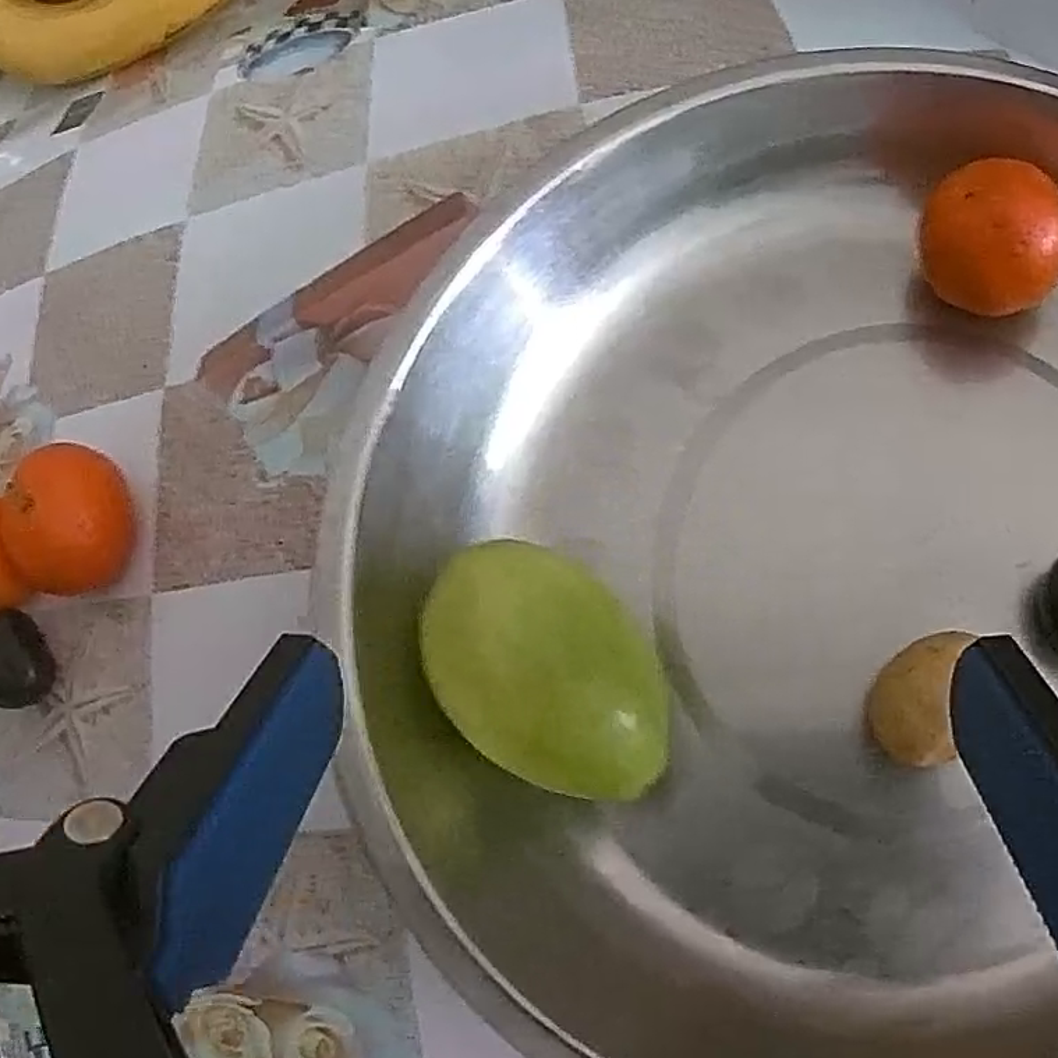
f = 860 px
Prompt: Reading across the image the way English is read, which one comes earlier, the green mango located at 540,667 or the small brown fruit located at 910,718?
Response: the green mango

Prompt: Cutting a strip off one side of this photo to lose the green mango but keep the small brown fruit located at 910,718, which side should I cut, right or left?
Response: left

